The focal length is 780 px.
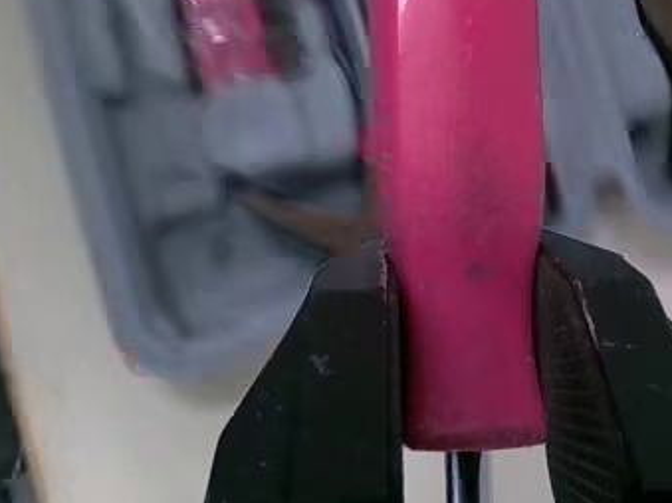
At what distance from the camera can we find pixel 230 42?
0.189 meters

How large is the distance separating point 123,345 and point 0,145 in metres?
0.064

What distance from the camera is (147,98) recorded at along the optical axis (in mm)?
193

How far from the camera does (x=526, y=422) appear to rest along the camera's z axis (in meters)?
0.088

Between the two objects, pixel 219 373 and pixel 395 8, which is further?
pixel 219 373

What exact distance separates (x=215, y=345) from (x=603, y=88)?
0.374ft

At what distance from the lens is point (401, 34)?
0.088 meters

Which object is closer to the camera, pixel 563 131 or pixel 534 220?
pixel 534 220

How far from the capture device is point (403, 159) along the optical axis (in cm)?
8.8

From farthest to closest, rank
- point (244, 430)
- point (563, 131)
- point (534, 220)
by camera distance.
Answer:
point (563, 131) > point (534, 220) > point (244, 430)

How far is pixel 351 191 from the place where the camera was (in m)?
0.194

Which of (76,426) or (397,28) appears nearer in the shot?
(397,28)

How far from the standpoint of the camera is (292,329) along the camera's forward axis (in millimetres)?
77

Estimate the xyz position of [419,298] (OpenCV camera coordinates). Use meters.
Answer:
(0.009, 0.005, 0.088)

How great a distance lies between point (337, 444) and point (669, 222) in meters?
0.147

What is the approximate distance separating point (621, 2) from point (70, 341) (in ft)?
0.545

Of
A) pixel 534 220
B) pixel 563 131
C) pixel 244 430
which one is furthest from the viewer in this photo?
pixel 563 131

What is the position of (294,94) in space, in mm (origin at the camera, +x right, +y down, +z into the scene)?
(-10, -38, 189)

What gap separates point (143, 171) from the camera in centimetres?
19.5

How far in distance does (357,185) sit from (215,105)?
0.040 metres

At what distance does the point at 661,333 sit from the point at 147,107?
152 mm

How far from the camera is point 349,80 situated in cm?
19.1

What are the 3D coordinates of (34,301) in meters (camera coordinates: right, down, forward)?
(-0.078, 0.013, 0.208)
